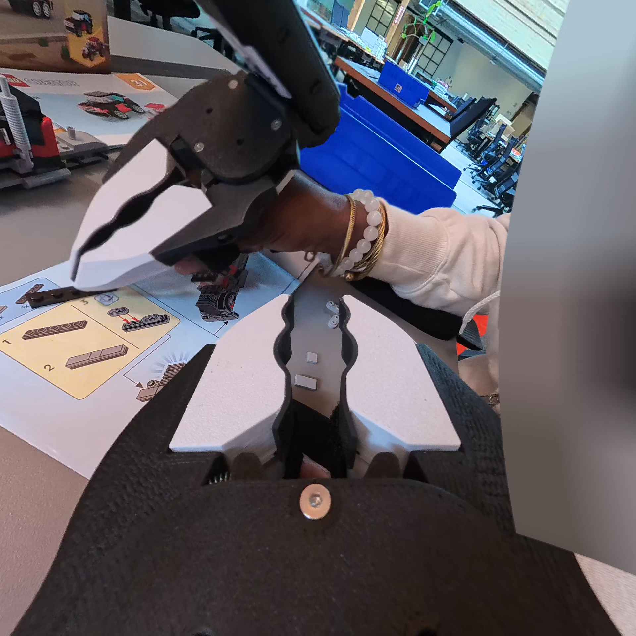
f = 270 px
The spot at (506, 125): less than 500 inches from camera? Write 1 for yes and 0 for no.
1
The spot at (465, 282): less than 7 inches from camera? Write 1 for yes and 0 for no.
0
The spot at (477, 254): less than 20 inches from camera? Write 1 for yes and 0 for no.
1
The spot at (404, 198): less than 10 inches from camera? Write 1 for yes and 0 for no.
0
The spot at (430, 506): less than 3.5 inches from camera? Write 1 for yes and 0 for no.
1
The spot at (205, 260): less than 14 inches from camera? Write 1 for yes and 0 for no.
1
What's the camera depth reading for the spot at (25, 549) in inches? Leave out the unit.
3.9
The spot at (25, 549) from the spot at (506, 125), distance in inches? Leave out the unit.
275.2
